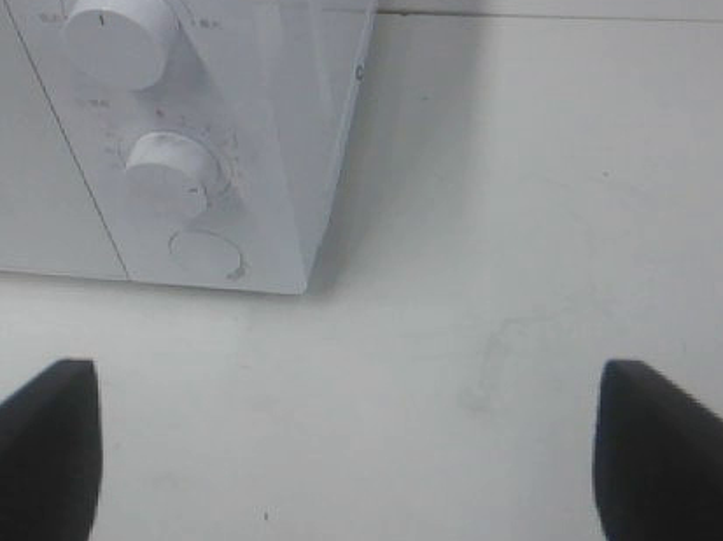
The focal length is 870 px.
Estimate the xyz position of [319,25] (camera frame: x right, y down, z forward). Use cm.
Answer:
(-2.0, -11.6, 40.5)

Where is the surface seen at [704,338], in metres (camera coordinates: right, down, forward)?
(0.164, 0.032, 0.429)

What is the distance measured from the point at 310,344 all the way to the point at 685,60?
0.30m

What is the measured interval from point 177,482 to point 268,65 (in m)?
0.19

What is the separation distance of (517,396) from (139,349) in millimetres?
187

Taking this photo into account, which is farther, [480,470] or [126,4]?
[480,470]

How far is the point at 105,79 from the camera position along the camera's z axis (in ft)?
1.02

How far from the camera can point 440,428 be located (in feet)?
1.34

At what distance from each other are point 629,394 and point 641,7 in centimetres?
52.7

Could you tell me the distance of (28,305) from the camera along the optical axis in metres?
0.46

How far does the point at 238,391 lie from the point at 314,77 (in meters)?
0.15

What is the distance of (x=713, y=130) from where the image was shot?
510 mm

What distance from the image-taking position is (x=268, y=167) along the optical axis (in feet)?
1.19

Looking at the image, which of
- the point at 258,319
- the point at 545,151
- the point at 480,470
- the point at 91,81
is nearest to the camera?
the point at 91,81

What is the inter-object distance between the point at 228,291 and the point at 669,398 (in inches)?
14.44

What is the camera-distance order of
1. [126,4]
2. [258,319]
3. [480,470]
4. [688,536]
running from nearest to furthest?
[688,536]
[126,4]
[480,470]
[258,319]

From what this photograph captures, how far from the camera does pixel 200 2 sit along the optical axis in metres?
0.30

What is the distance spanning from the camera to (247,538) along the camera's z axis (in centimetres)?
38.4

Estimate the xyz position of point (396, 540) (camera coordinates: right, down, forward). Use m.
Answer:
(0.015, 0.112, 0.379)

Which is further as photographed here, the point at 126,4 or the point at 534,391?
the point at 534,391

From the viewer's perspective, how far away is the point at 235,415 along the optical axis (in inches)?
16.45

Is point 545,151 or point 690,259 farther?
point 545,151

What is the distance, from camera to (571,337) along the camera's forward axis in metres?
0.43
